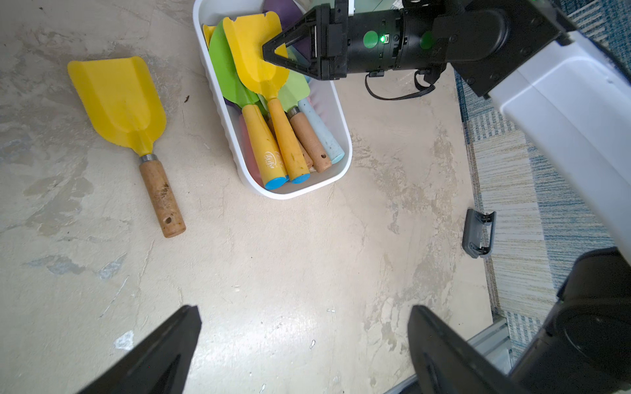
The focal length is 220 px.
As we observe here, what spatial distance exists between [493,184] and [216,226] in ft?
2.310

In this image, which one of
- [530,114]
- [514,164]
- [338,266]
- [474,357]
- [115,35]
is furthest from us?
[514,164]

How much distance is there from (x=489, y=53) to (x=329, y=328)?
13.94 inches

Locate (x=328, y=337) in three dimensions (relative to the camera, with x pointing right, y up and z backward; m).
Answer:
(0.035, -0.205, -0.330)

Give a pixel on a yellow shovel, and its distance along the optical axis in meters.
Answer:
[252, 44], 0.263 meters

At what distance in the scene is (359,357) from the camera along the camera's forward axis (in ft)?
1.147

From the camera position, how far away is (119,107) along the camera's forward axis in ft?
0.750

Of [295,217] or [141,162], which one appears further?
[295,217]

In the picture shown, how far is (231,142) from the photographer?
0.801 feet

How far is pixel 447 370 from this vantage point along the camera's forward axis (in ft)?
0.214

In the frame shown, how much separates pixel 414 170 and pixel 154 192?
1.543ft

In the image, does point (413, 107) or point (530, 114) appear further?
point (413, 107)

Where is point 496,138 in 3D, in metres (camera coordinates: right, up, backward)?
(0.517, 0.134, -0.593)

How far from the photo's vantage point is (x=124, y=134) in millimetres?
231

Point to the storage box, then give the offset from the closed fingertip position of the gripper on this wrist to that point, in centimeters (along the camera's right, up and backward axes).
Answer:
(306, 187), offset (0.2, 5.5, -17.8)

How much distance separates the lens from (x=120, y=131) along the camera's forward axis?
228 mm

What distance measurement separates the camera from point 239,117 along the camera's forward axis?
0.292 metres

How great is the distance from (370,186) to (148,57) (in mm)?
372

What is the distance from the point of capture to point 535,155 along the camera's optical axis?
0.526m
